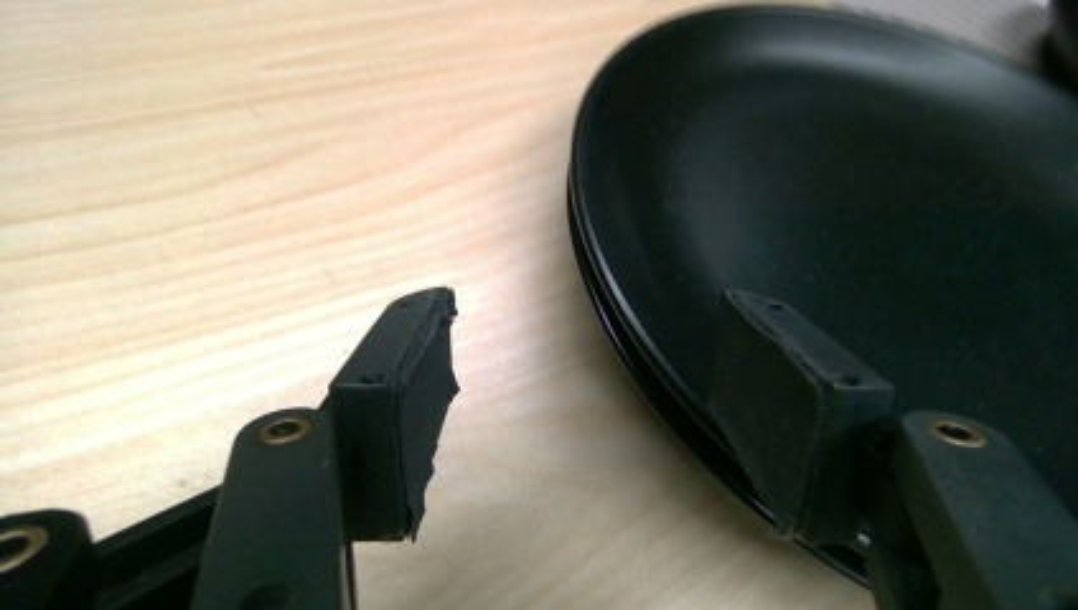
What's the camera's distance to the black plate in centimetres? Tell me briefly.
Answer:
Estimated at 19.5 centimetres.
